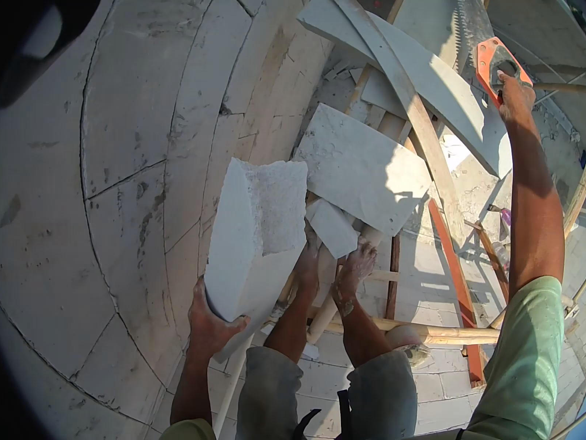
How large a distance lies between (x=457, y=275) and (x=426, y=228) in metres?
1.136

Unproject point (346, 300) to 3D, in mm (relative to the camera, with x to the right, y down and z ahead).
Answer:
(147, 227, 591)

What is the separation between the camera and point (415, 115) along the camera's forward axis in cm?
35.5

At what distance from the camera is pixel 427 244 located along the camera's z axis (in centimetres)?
240.3

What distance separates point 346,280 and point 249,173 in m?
0.486

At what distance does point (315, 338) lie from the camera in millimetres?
915

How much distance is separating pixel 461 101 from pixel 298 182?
1.231 ft

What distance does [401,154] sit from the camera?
42.5cm

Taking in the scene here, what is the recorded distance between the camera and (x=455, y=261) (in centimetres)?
149.2

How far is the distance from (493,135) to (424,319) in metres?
1.481

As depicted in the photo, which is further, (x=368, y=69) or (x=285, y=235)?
(x=368, y=69)

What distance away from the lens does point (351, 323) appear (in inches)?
20.58

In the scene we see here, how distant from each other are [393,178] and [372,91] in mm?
220

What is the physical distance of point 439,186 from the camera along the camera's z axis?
14.99 inches

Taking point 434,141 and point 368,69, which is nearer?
point 434,141

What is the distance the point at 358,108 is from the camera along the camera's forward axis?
486 millimetres

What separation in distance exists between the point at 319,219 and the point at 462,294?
148.4 centimetres

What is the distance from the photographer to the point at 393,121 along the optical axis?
0.481m

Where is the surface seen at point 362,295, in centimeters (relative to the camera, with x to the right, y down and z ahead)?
(47.7, 52.7, 145.0)

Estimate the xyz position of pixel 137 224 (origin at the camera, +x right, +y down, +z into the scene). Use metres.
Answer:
(-0.298, 0.007, 0.354)
